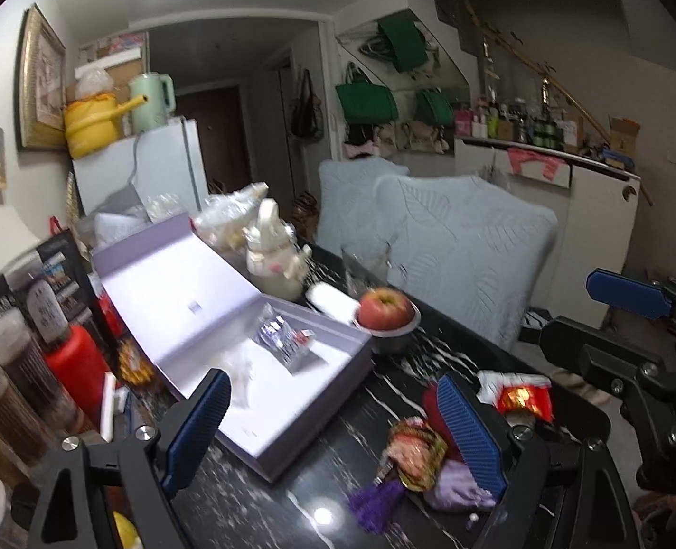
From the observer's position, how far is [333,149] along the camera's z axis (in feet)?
6.492

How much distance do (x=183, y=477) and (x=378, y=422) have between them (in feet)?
0.967

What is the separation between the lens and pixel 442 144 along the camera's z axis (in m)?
2.368

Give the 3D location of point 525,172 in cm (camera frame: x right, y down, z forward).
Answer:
(95.4, -53.4, 120.2)

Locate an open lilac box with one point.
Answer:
[285,398]

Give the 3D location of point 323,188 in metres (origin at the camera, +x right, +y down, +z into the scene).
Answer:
(-0.055, -0.345, 1.131)

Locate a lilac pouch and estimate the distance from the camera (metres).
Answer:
[451, 491], 0.199 metres

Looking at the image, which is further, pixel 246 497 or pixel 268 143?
pixel 268 143

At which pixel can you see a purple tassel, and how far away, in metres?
(375, 505), 0.209 metres

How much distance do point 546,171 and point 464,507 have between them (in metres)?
1.477

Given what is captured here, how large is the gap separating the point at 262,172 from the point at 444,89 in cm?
248.1

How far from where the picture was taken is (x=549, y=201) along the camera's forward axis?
1201mm

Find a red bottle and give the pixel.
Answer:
(79,365)

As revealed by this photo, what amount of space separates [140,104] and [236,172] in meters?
3.124

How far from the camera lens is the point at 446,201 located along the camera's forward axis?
1.999ft

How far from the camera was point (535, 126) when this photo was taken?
1.162 m

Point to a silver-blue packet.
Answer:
(283,341)

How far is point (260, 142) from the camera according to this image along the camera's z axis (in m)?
3.387

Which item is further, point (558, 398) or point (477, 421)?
point (558, 398)

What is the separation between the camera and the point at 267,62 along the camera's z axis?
8.266ft

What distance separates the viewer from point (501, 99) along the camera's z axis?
149.9cm

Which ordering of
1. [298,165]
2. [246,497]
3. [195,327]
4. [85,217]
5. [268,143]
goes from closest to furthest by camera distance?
[246,497]
[195,327]
[85,217]
[298,165]
[268,143]

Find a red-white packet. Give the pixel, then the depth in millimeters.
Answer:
(520, 396), 242 millimeters
